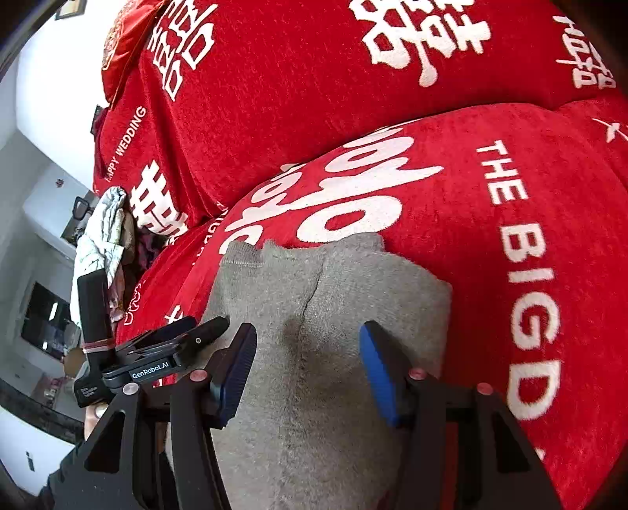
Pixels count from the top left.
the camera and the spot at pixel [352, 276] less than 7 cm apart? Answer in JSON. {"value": false}
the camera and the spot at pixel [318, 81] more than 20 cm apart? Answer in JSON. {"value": true}
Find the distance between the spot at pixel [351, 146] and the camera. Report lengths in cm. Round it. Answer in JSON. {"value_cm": 35}
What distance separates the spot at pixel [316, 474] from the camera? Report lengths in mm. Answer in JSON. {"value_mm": 79}
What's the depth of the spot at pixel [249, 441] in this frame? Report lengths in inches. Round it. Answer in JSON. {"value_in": 4}
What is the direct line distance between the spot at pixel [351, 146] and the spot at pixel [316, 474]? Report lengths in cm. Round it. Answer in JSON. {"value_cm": 40}
